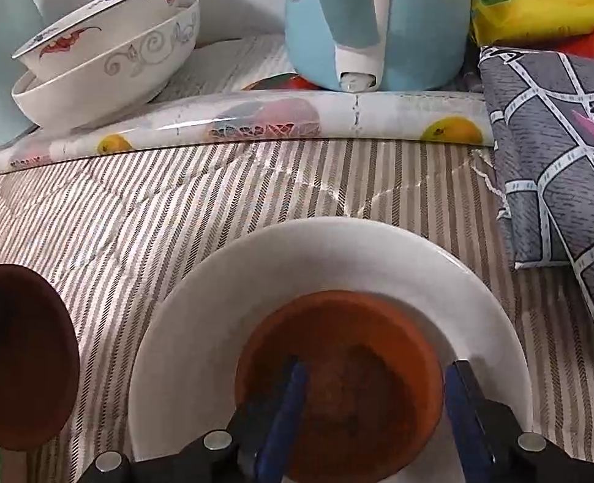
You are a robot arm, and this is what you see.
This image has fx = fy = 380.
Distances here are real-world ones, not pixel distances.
Measure how far the point at 425,283 and the point at 388,459 are from each other.
Answer:
61 millimetres.
What's the range from the camera to the point at 201,346?
Answer:
127 millimetres.
The point at 490,248 vs the point at 425,283, which is nearer the lens?
Answer:
The point at 425,283.
Need the camera-distance difference: the point at 223,125 minus the point at 351,436.
Answer:
126 millimetres.
Camera-to-point at 388,459 range?
Answer:
106 millimetres.
How far is the point at 515,135 from me, looking through this camera?
Answer:
161 millimetres.
